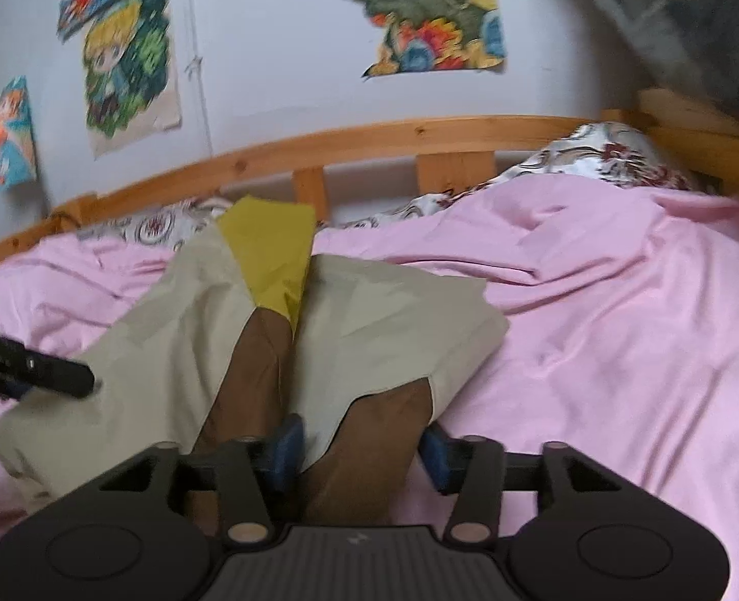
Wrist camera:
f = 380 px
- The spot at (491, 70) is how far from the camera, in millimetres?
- 518 mm
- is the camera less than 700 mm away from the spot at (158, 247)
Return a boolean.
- True
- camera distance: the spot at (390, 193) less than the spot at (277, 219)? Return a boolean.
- False
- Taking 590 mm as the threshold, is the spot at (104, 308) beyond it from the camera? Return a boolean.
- False
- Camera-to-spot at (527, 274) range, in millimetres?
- 303 mm
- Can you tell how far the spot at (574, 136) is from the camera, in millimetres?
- 399 mm
